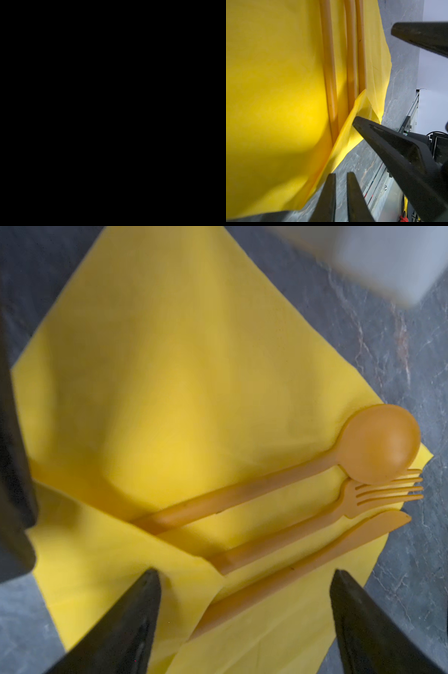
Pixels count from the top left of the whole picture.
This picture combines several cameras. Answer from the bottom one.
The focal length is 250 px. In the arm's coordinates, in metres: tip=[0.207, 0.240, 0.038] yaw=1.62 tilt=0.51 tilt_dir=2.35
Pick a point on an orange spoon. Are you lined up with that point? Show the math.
Orange spoon: at (379, 443)
Where the gripper would land: (221, 553)
Offset right in the image ≈ 0.082 m
Offset up in the image ≈ 0.045 m
Image right, in the arm's axes = (cos(yaw), sin(yaw)) = (cos(1.62), sin(1.62)) = (-0.049, 0.999)
Image up, in the arm's axes = (-sin(yaw), cos(yaw)) = (-0.999, -0.049)
Move = offset right × image right + offset up × image up = 0.082 × (-0.049, 0.999) + 0.045 × (-0.999, -0.049) = (-0.049, 0.080) m
Target = tip + move = (0.207, 0.240) + (-0.049, 0.080) = (0.158, 0.320) m
Distance to move = √((-0.049)² + 0.080²) = 0.094 m
Lined up (within 0.02 m)? 0.094 ≥ 0.02, so no
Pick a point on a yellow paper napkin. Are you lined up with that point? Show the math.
Yellow paper napkin: at (172, 381)
Where the gripper would land: (221, 553)
Offset right in the image ≈ -0.018 m
Offset up in the image ≈ 0.072 m
Image right, in the arm's axes = (cos(yaw), sin(yaw)) = (cos(1.62), sin(1.62)) = (-0.049, 0.999)
Image up, in the arm's axes = (-sin(yaw), cos(yaw)) = (-0.999, -0.049)
Move = offset right × image right + offset up × image up = -0.018 × (-0.049, 0.999) + 0.072 × (-0.999, -0.049) = (-0.071, -0.022) m
Target = tip + move = (0.207, 0.240) + (-0.071, -0.022) = (0.136, 0.218) m
Distance to move = √((-0.071)² + (-0.022)²) = 0.074 m
Lined up (within 0.02 m)? 0.074 ≥ 0.02, so no
